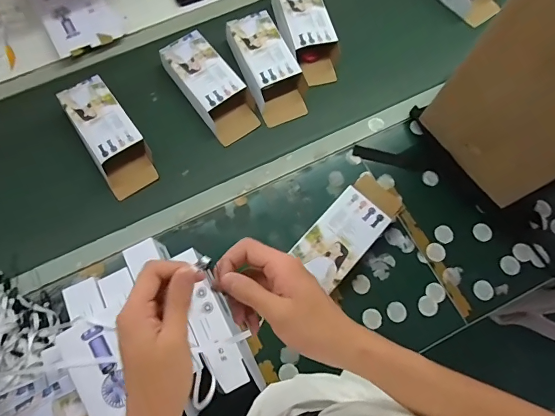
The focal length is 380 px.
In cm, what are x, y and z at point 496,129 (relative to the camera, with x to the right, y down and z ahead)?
(34.1, -12.4, 63.8)

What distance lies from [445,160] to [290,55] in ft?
1.23

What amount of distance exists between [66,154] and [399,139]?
0.80 metres

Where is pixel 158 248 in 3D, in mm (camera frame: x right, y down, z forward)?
(-203, 68, 632)

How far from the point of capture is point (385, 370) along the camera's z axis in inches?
12.39

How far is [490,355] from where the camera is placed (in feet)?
4.75

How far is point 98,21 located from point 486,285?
3.183 feet

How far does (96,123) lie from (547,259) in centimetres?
89.2

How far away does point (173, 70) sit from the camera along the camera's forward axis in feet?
2.55

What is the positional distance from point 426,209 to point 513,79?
0.902ft

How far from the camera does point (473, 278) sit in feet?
2.43

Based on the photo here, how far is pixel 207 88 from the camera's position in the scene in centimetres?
76.4

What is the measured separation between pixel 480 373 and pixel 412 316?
3.146 ft

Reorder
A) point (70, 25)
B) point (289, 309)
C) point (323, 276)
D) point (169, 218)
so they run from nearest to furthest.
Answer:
point (289, 309)
point (323, 276)
point (169, 218)
point (70, 25)

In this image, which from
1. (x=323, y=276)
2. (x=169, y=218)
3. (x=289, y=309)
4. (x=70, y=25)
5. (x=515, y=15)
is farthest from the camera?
(x=70, y=25)

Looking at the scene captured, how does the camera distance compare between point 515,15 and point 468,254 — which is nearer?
point 515,15

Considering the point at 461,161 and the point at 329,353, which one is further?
the point at 461,161

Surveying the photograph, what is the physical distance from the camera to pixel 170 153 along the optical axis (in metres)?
0.90

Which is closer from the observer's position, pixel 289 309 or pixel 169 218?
pixel 289 309

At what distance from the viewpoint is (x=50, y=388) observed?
48.6cm

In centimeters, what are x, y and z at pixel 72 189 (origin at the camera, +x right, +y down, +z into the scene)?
(-53.1, -4.9, 94.2)

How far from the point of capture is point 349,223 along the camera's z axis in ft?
2.29

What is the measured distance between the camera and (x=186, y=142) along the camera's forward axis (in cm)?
90.4
